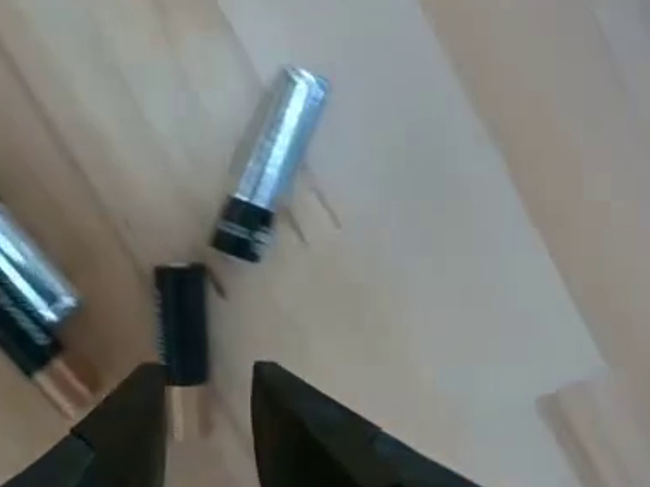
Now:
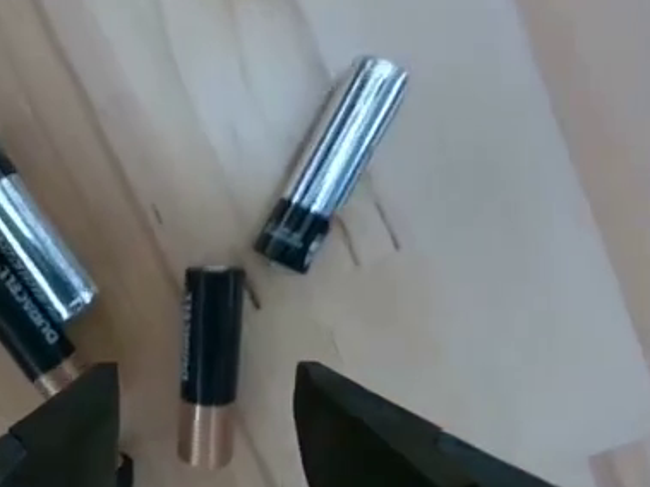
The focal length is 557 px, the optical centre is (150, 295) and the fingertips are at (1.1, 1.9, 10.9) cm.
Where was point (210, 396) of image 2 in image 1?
[187, 378]
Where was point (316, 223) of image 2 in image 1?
[265, 218]
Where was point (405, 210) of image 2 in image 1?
[344, 196]
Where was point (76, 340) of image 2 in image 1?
[65, 340]
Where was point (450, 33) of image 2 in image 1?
[365, 38]
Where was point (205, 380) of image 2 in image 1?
[181, 364]
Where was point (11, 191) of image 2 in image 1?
out of view
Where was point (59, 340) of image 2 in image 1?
[50, 342]
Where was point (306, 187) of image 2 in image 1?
[250, 186]
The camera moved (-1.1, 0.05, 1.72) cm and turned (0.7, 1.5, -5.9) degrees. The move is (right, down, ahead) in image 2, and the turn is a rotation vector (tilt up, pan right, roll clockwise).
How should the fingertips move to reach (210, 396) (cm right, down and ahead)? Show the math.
Match in image 1: (187, 378)
Lens distortion: small
Without the rotation = (187, 378) rotated by (-0.7, -1.5, 5.9) degrees = (163, 387)
Disparity in x = 163 - 210 = -47 px
Pixels from centre = 163 - 150 = 13 px
Depth = (focal length * move right - pixels from centre * move ahead) / disparity = (557 * (-1.1) - 13 * 1.72) / (-47) = (-612.7 - 22.36) / (-47) = -635.06 / (-47) = 13.5 cm
Right of the camera = (x - centre x) * depth / focal length = (210 - 150) * 13.5 / 557 = 1.5 cm
Down from the camera = (y - centre y) * depth / focal length = (396 - 295) * 13.5 / 557 = 2.4 cm
From the fingertips = (right, down, depth) - fingertips = (1.5, 2.4, 13.5) - (1.1, 1.9, 10.9) = (0.4, 0.5, 2.6) cm
Between the fingers? no
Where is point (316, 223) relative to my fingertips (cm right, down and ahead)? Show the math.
Match in image 1: (265, 218)
Lens distortion: small
Without the rotation = (265, 218) rotated by (-0.7, -1.5, 5.9) degrees = (257, 237)
Disparity in x = 257 - 316 = -59 px
Pixels from centre = 257 - 150 = 107 px
Depth = (focal length * move right - pixels from centre * move ahead) / disparity = (557 * (-1.1) - 107 * 1.72) / (-59) = (-612.7 - 184.04) / (-59) = -796.74 / (-59) = 13.5 cm
Right of the camera = (x - centre x) * depth / focal length = (316 - 150) * 13.5 / 557 = 4.0 cm
Down from the camera = (y - centre y) * depth / focal length = (223 - 295) * 13.5 / 557 = -1.7 cm
From the fingertips = (right, down, depth) - fingertips = (4.0, -1.7, 13.5) - (1.1, 1.9, 10.9) = (2.9, -3.6, 2.6) cm
Between the fingers? no
